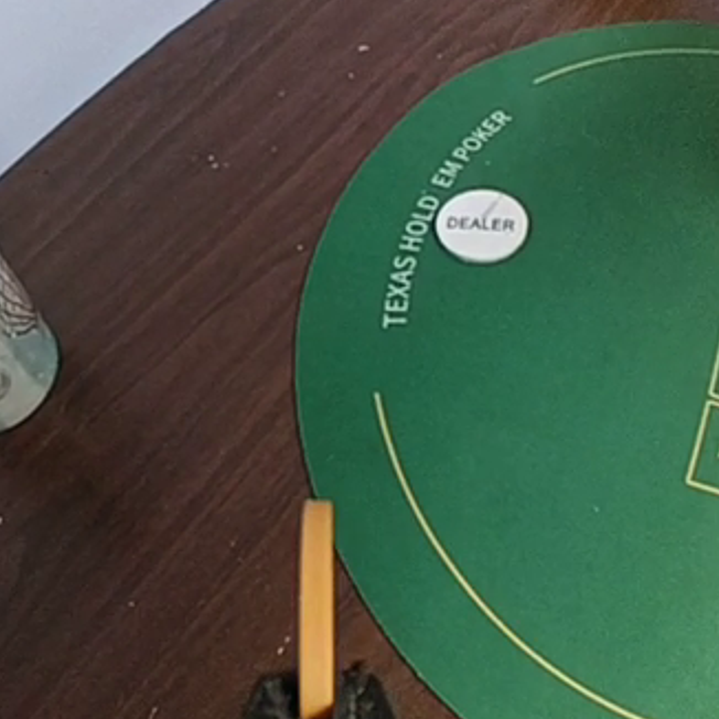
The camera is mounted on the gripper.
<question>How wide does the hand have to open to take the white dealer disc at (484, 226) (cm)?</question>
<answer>approximately 4.8 centimeters</answer>
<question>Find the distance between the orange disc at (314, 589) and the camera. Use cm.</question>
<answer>approximately 9.2 centimeters</answer>
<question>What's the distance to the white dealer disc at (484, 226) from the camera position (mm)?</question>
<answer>approximately 371 millimeters</answer>
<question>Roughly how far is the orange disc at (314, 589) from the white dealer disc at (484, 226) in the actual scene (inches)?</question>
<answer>approximately 12.0 inches</answer>
